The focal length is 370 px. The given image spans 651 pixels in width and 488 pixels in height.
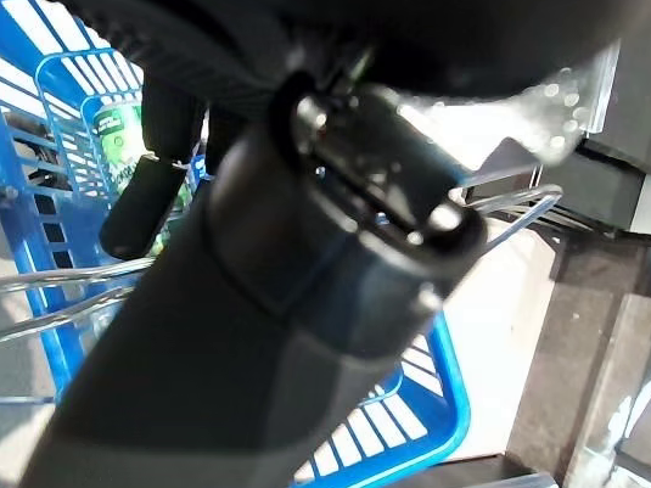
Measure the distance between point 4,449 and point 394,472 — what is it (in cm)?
52.9

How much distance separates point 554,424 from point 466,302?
0.365 meters

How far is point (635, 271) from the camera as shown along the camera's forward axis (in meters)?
0.768

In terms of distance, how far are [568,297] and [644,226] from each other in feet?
0.735

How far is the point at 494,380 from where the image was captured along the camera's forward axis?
2.849 ft

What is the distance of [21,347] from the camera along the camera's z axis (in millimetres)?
448

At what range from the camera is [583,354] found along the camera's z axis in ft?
2.690

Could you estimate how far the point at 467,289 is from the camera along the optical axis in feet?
2.570

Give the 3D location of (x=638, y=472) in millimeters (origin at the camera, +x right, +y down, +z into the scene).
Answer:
(702, 514, 817)

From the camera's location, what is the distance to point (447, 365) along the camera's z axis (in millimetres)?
261

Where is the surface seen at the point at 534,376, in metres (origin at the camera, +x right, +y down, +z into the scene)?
(0.509, 0.322, 0.901)

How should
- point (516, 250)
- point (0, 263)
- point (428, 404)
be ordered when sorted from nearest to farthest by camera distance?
point (428, 404)
point (0, 263)
point (516, 250)

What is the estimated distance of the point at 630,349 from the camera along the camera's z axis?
0.806 m

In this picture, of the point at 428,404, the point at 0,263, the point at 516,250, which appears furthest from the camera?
the point at 516,250

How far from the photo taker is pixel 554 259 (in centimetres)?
89.3

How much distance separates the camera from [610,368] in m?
0.782

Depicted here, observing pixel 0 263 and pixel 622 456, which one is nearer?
pixel 0 263

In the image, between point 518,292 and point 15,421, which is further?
point 518,292

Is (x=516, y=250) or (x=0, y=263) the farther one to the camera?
(x=516, y=250)

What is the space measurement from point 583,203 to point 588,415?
471 mm

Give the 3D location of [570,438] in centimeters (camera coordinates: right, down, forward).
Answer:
(53.5, 42.7, 80.6)

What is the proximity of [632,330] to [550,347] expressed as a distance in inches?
6.35

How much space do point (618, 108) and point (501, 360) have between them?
56.2 cm
